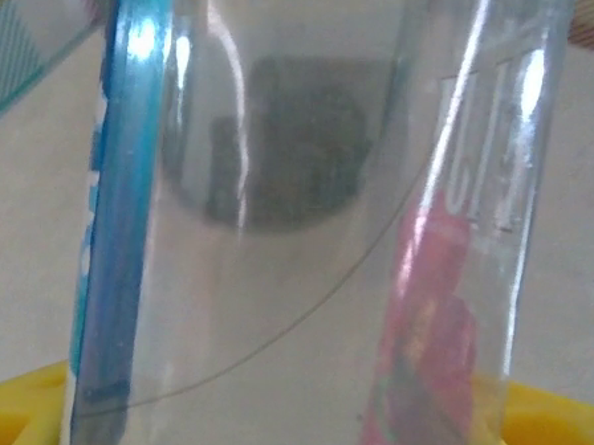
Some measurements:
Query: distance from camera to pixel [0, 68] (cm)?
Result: I'd say 50.7 cm.
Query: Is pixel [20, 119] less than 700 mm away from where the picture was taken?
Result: Yes.
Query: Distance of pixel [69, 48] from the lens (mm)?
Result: Pixel [69, 48] sits about 588 mm away.
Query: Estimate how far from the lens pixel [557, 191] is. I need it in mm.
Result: Maybe 485 mm.
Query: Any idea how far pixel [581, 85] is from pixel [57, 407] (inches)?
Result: Roughly 24.4 in in a straight line.
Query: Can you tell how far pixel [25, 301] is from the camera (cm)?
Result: The camera is 39.7 cm from pixel [25, 301].
